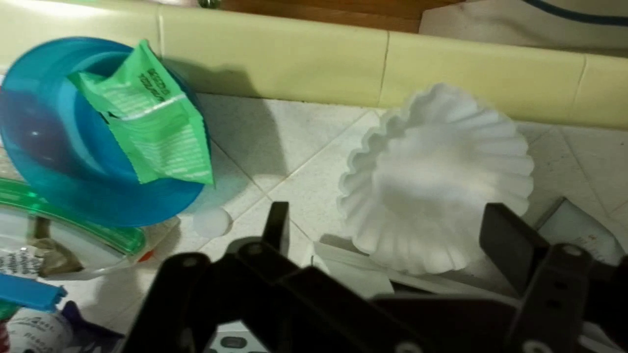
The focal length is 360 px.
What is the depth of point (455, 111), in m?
0.26
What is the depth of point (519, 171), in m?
0.26
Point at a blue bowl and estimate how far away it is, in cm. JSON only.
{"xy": [112, 201], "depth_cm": 25.6}
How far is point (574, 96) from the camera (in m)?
0.28
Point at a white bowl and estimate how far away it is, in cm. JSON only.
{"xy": [437, 166], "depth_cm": 29.6}
